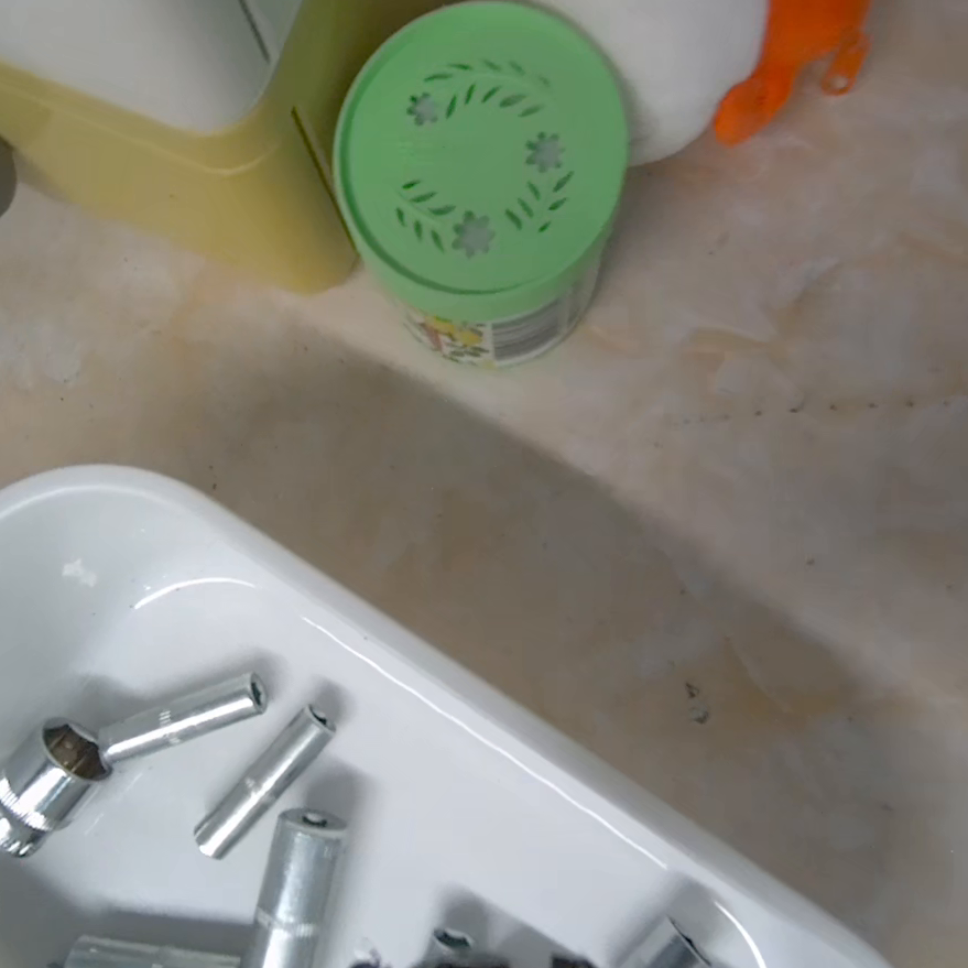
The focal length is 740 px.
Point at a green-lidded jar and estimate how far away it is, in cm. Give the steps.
Pixel: (486, 154)
Edge pixels: (334, 140), (615, 215)
Size in the image = √((615 - 334)² + (215 - 140)²) = 291 px
Actual size ≈ 6.4 cm
Distance = focal length · actual size / size in the image = 740 · 6.4 / 291 = 16.3 cm
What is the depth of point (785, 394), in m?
0.208
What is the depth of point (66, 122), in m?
0.162
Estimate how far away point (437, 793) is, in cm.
20.4
